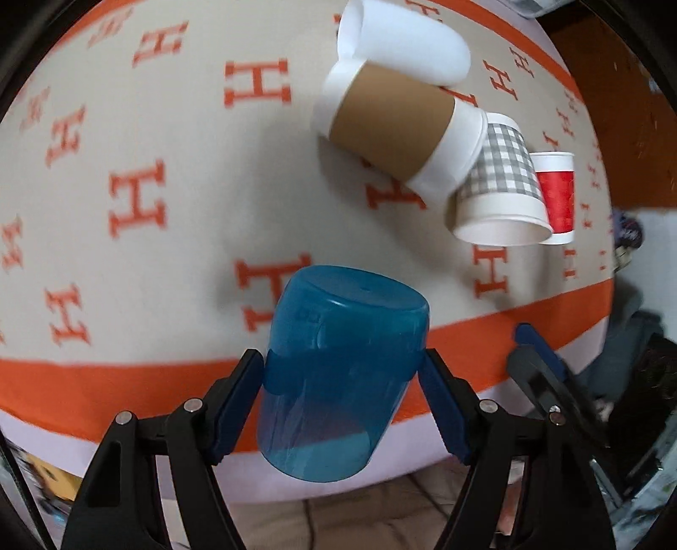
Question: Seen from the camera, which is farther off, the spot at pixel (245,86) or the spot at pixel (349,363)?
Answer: the spot at pixel (245,86)

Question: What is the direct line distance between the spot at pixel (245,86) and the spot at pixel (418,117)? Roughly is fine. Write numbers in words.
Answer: five inches

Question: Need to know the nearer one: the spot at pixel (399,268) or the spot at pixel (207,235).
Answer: the spot at pixel (207,235)

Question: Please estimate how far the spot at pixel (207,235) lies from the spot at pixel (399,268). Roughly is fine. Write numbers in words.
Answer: five inches

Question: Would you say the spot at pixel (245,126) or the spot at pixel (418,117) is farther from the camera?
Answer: the spot at pixel (245,126)

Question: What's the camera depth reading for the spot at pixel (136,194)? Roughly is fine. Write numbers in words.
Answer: five inches

